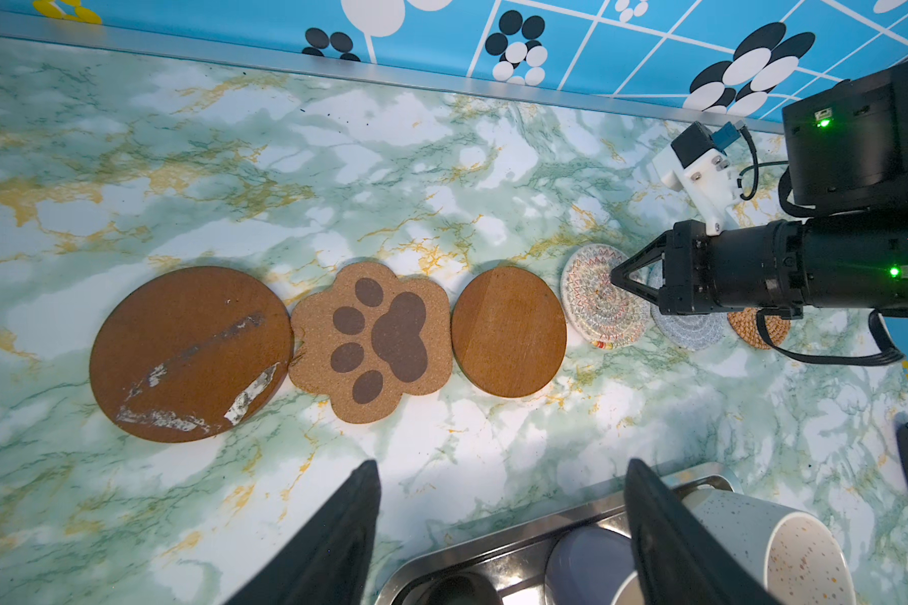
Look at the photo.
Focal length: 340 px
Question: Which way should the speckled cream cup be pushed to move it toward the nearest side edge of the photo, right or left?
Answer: right

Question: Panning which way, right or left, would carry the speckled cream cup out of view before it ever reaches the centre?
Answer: left

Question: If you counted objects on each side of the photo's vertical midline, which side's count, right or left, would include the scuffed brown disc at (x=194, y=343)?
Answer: left

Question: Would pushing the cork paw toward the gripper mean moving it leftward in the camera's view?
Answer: no

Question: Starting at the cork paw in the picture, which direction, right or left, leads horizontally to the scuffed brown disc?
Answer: left

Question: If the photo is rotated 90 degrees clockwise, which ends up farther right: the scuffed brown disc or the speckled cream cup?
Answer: the scuffed brown disc

